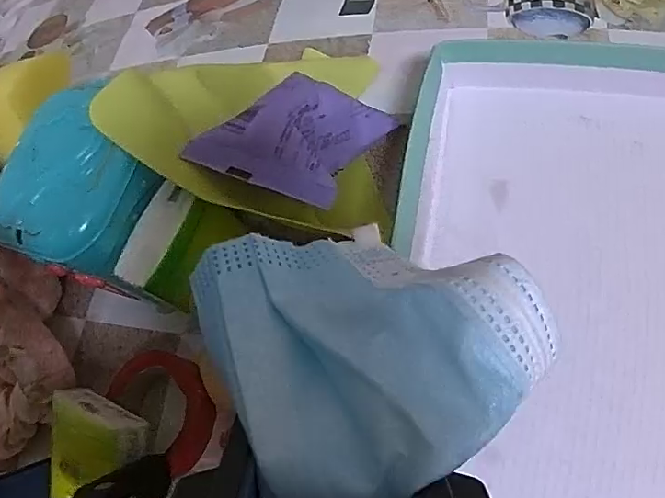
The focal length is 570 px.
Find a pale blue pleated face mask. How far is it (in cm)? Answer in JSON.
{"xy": [367, 367], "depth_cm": 10.4}
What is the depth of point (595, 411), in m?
0.190
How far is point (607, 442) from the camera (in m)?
0.184
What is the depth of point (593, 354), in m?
0.198
